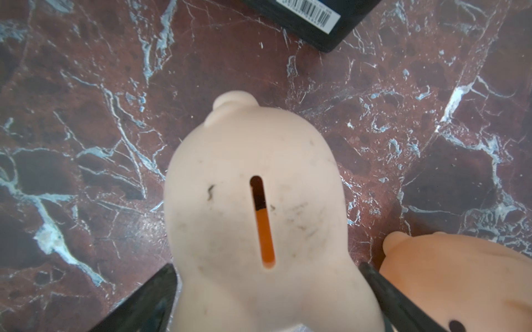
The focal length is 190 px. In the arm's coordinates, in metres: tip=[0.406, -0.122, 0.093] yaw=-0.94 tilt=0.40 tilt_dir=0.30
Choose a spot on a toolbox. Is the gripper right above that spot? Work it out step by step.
Toolbox: pixel (305, 17)
Where the gripper would land: (253, 216)
Gap right in the picture: about 0.033 m
Gap up in the picture: about 0.142 m
Picture right, in the arm's axes = (cos(yaw), sin(yaw)) = (cos(-0.94), sin(-0.94)) = (0.590, -0.808)
Picture up, in the arm's axes = (-sin(yaw), cos(yaw)) = (0.808, 0.590)
Move = gap right * picture right + gap up * picture up = 0.033 * (0.590, -0.808) + 0.142 * (0.808, 0.590) = (0.134, 0.057) m
New position = tip + move = (0.406, -0.122) + (0.134, 0.057) = (0.540, -0.065) m
Length of the move = sqrt(0.134^2 + 0.057^2) = 0.146 m
Lined up (within 0.02 m)? 0.146 >= 0.02, so no
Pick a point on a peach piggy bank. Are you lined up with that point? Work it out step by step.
Peach piggy bank: pixel (460, 284)
Where the gripper would land: (253, 216)
Gap right in the picture: about 0.117 m
Gap up in the picture: about -0.018 m
Picture right, in the arm's axes = (cos(yaw), sin(yaw)) = (cos(-0.94), sin(-0.94)) = (0.590, -0.808)
Picture up, in the arm's axes = (-sin(yaw), cos(yaw)) = (0.808, 0.590)
Move = gap right * picture right + gap up * picture up = 0.117 * (0.590, -0.808) + (-0.018) * (0.808, 0.590) = (0.054, -0.105) m
New position = tip + move = (0.406, -0.122) + (0.054, -0.105) = (0.460, -0.227) m
Length of the move = sqrt(0.054^2 + (-0.105)^2) = 0.118 m
Lined up (within 0.02 m)? 0.118 >= 0.02, so no
